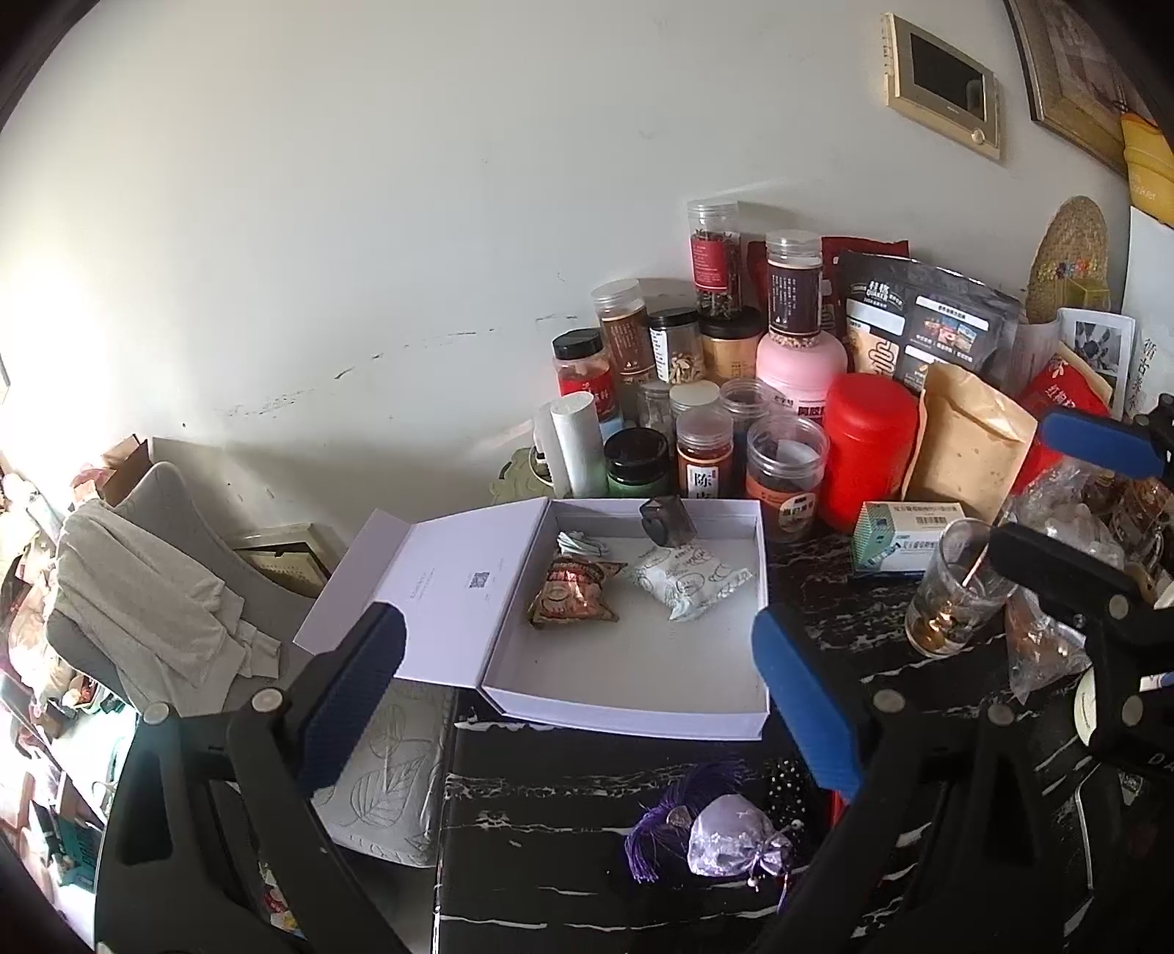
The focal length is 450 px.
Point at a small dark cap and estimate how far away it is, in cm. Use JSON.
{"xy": [668, 522], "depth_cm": 42.1}
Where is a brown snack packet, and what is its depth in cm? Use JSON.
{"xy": [573, 595], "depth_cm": 41.1}
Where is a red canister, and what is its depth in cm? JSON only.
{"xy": [870, 448], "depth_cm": 36.4}
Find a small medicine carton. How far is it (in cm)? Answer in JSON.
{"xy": [907, 540], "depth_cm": 34.5}
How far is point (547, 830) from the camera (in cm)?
27.4
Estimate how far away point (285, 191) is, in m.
0.417
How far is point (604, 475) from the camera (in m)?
0.540
